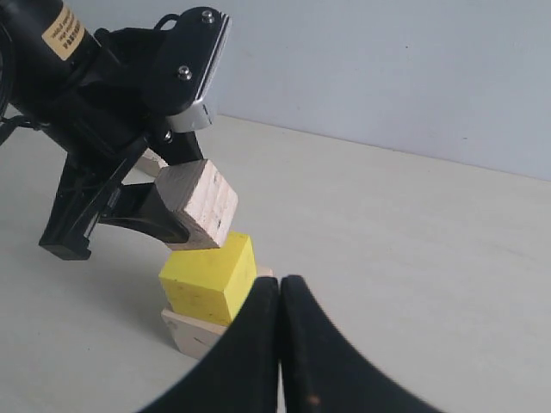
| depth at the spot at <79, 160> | 25.8 centimeters. |
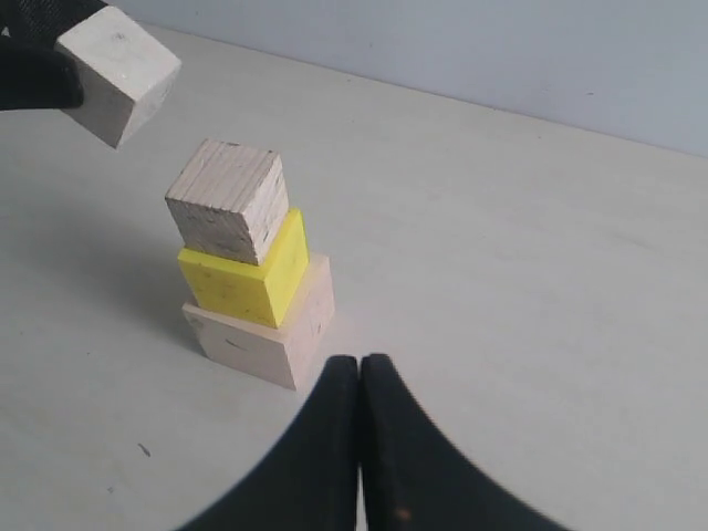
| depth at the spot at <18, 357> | 45.9 centimeters. |
